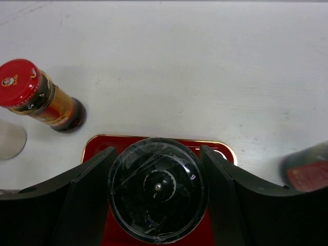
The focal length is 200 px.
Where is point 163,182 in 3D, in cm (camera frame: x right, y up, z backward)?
(-0.1, -3.4, -11.7)

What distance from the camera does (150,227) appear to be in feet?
0.379

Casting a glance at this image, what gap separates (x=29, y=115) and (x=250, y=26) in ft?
1.344

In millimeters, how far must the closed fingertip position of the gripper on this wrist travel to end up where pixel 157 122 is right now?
200

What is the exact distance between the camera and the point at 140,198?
0.118 m

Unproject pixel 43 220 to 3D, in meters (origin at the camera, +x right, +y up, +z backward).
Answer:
(-0.037, -0.029, -0.061)

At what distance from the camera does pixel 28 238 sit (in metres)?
0.059

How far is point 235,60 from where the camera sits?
0.368 metres

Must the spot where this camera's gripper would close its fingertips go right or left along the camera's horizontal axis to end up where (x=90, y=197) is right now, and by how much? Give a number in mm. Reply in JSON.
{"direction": "left", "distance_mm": 31}

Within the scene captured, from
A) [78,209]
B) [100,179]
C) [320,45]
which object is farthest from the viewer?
[320,45]

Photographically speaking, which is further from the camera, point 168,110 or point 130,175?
point 168,110

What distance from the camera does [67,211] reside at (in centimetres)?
7.5

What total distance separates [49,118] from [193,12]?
34.3 cm

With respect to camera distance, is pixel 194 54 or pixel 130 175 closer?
pixel 130 175

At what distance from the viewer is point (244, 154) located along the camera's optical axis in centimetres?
31.4

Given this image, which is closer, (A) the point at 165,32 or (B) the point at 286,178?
(B) the point at 286,178

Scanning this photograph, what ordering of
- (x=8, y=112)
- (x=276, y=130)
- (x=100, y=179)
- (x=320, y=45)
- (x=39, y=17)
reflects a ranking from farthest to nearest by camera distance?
(x=39, y=17), (x=8, y=112), (x=320, y=45), (x=276, y=130), (x=100, y=179)

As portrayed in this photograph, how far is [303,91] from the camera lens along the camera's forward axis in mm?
335

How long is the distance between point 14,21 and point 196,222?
601 mm

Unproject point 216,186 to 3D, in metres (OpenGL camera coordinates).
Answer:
(0.027, -0.032, -0.103)

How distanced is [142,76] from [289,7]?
0.319 meters

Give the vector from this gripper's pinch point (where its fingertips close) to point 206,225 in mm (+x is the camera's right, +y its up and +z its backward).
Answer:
(64, -125, -137)

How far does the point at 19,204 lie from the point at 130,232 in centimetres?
7.7

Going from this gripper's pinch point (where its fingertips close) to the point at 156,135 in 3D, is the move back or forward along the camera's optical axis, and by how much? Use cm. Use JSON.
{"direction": "forward", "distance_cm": 19.2}

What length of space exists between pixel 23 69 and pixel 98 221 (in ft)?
0.764

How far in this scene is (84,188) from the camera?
91 mm

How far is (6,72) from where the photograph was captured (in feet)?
0.818
